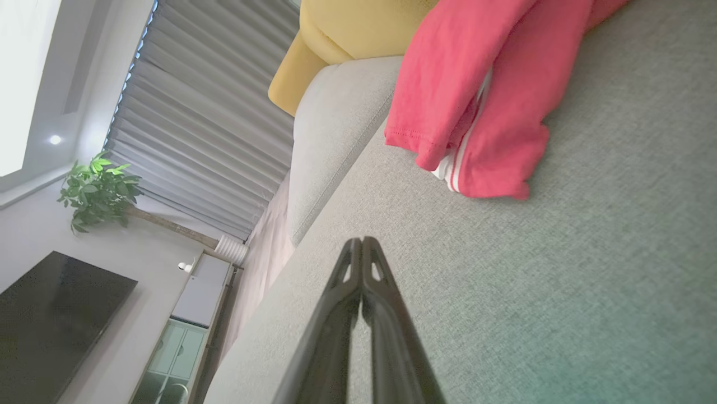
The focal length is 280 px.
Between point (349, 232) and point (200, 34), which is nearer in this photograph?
point (349, 232)

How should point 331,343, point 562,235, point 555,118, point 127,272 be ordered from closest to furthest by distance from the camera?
point 331,343, point 562,235, point 555,118, point 127,272

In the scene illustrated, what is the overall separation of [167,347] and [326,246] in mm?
2461

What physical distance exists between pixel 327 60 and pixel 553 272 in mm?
2519

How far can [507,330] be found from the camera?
13.2cm

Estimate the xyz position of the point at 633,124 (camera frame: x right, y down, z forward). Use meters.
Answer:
(0.129, -0.047, 0.124)

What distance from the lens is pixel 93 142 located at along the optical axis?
315.5cm

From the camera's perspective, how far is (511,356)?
0.127m

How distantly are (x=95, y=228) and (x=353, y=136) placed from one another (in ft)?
11.646

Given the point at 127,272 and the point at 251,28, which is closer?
the point at 127,272

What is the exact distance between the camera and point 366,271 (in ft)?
0.274

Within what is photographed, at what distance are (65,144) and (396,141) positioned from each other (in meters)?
4.406

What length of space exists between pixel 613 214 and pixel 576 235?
17 mm

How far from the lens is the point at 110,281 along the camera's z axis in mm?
2437

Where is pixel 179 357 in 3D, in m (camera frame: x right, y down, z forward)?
(-1.390, 1.026, 2.102)

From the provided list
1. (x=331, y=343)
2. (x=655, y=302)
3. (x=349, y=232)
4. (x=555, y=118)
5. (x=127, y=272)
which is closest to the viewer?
(x=331, y=343)

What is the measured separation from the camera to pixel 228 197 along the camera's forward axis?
3.901 meters

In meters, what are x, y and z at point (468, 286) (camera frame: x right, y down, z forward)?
(0.062, 0.035, 0.157)

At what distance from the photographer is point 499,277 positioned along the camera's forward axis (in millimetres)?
145

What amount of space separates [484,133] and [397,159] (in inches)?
5.35

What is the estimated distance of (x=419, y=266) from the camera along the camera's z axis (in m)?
0.193

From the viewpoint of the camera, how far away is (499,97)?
0.156 metres

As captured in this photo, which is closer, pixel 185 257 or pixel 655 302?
pixel 655 302
